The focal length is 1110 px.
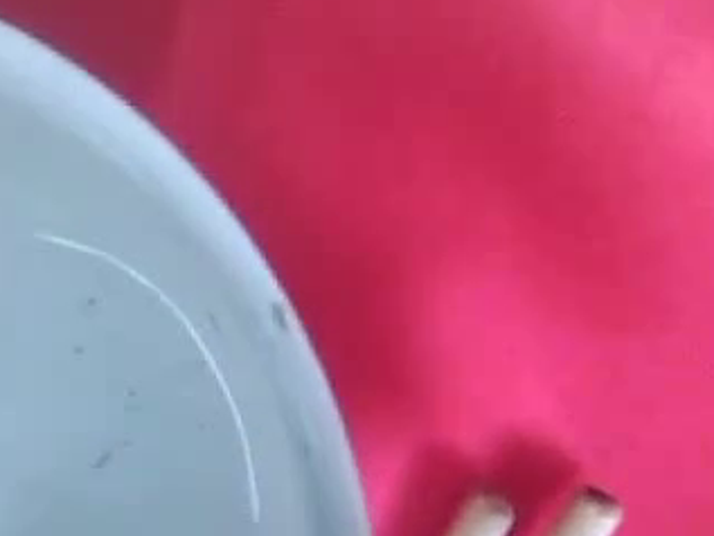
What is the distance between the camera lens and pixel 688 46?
0.440ft

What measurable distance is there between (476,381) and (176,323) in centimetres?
4.2

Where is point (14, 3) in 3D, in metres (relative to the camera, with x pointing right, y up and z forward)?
(-0.047, 0.036, 0.154)

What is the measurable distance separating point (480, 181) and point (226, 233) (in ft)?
0.144

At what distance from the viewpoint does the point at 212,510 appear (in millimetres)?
153

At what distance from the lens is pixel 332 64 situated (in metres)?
0.145

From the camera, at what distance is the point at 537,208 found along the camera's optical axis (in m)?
0.141

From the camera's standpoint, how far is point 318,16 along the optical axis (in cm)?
14.4

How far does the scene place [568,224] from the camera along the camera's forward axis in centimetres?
14.1

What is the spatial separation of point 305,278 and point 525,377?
0.106ft

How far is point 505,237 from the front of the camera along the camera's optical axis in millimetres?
143

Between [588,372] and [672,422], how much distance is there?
0.012 metres

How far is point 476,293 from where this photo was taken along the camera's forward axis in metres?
0.144

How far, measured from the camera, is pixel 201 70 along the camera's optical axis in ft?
0.491

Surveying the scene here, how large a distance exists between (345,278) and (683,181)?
0.147 feet

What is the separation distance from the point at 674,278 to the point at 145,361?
72 mm

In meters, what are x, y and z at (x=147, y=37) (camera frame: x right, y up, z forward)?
(-0.028, 0.031, 0.151)

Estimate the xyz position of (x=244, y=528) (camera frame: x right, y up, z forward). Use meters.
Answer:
(-0.016, -0.036, 0.152)
